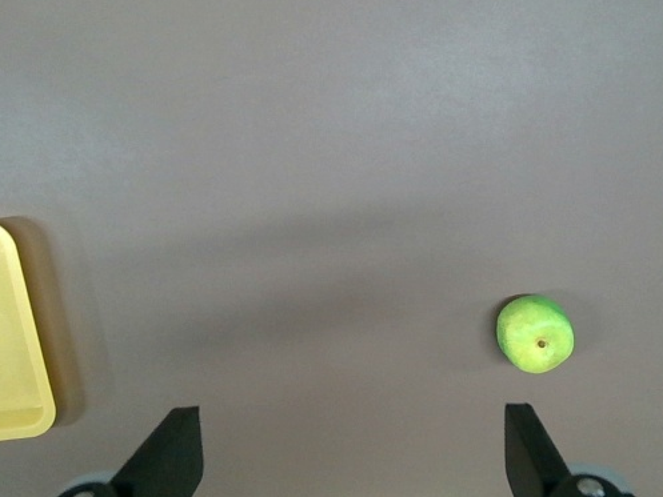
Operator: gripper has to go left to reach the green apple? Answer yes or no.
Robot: no
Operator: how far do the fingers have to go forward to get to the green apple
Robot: The approach depth from the fingertips to the green apple is about 36.6 centimeters.
